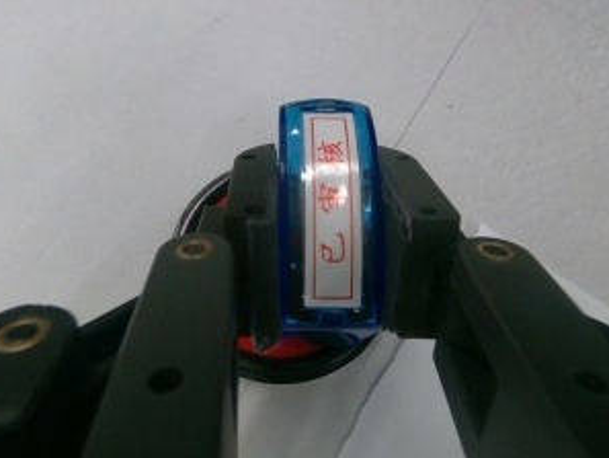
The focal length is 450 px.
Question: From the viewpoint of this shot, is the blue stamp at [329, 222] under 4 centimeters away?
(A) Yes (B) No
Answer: (B)

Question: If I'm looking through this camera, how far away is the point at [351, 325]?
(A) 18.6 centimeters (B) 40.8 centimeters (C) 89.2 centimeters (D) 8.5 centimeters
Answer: (D)

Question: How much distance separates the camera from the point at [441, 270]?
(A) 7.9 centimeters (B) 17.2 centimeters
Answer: (A)

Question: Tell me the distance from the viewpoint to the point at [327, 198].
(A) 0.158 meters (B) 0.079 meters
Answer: (B)

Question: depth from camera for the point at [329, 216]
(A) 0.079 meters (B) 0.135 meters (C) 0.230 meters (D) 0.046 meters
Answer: (A)

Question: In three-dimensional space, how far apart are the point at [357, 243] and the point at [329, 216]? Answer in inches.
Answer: 0.3 inches

